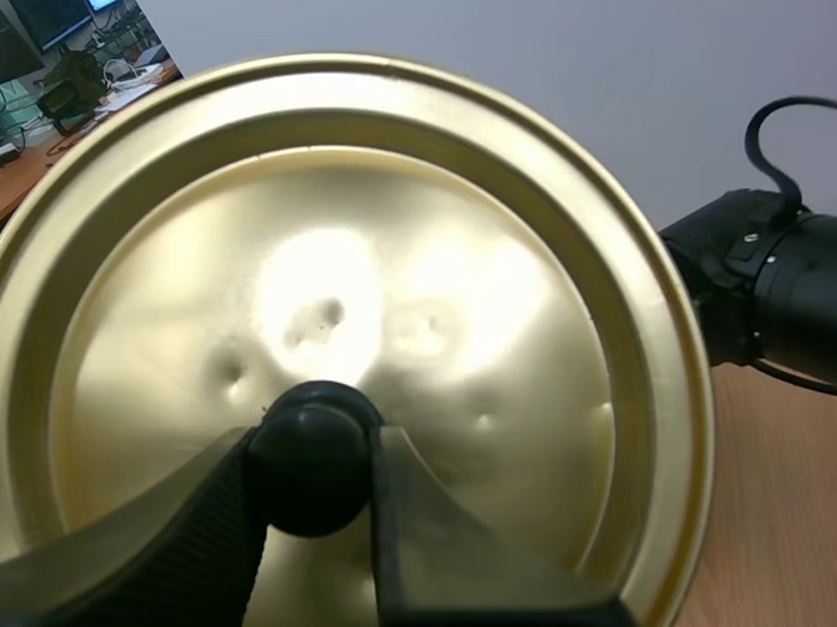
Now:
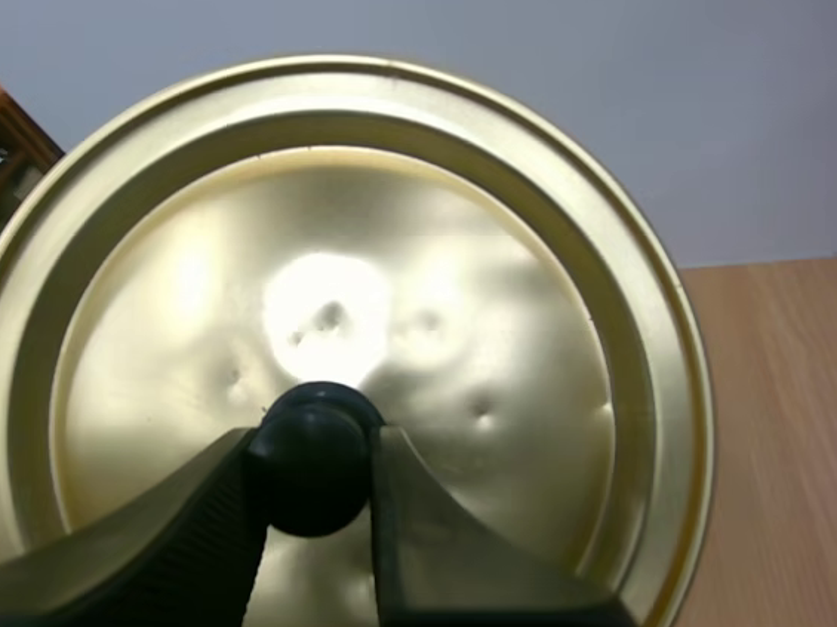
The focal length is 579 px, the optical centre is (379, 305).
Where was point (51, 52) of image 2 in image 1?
hidden
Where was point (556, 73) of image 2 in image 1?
[651, 134]
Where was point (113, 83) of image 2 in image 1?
hidden
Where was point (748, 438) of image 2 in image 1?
[809, 451]
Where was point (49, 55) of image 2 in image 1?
hidden
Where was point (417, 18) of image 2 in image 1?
[543, 88]
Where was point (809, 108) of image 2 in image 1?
out of view
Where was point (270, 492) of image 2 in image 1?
on the gripper
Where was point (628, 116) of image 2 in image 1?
[711, 172]
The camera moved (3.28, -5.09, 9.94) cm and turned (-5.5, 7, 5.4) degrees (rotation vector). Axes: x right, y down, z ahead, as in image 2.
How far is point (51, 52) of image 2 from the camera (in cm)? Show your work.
Same point in image 1: hidden, so can't triangulate
Depth ≈ 40.5 cm
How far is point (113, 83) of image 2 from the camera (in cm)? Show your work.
Same point in image 1: hidden, so can't triangulate
Depth ≈ 42.0 cm
